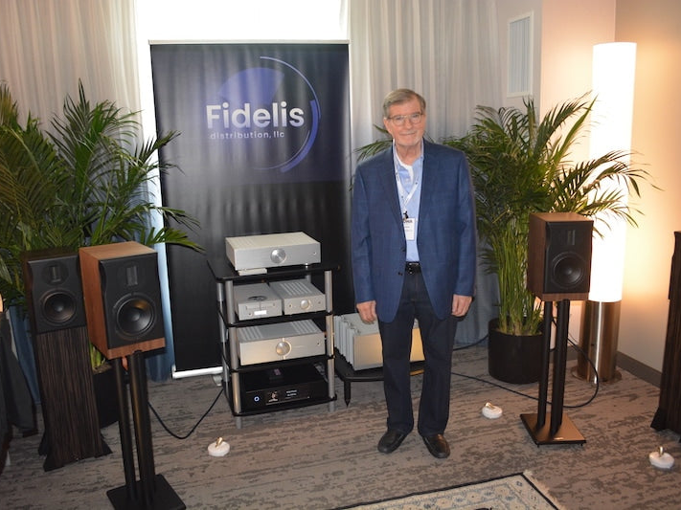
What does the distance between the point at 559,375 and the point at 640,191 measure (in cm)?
138

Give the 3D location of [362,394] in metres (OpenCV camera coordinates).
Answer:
(0.12, 0.76, 3.44)

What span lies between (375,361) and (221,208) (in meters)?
1.22

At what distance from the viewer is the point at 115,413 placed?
3.15m

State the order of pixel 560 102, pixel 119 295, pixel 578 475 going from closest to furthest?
pixel 119 295 < pixel 578 475 < pixel 560 102

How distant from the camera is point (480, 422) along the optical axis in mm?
3067

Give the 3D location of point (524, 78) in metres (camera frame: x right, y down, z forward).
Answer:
(1.09, -1.05, 3.74)

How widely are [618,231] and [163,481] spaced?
251 cm

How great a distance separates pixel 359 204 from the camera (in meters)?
2.63

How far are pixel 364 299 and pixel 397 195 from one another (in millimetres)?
470

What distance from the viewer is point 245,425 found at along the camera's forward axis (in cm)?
313

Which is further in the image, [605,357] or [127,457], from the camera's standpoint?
[605,357]

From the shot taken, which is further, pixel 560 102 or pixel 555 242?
pixel 560 102

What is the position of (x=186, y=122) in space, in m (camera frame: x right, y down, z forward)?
(-0.84, -0.72, 3.44)

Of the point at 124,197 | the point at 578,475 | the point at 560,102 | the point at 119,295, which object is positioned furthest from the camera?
the point at 560,102

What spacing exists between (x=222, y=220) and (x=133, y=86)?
0.87 m

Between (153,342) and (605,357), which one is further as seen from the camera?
(605,357)

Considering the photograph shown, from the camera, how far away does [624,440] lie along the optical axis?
2.85m

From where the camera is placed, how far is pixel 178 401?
3.43m

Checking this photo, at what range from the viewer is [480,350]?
4101mm

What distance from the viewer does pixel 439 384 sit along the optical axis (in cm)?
273

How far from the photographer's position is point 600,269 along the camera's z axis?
3339 millimetres

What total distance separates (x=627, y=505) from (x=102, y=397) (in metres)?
2.37
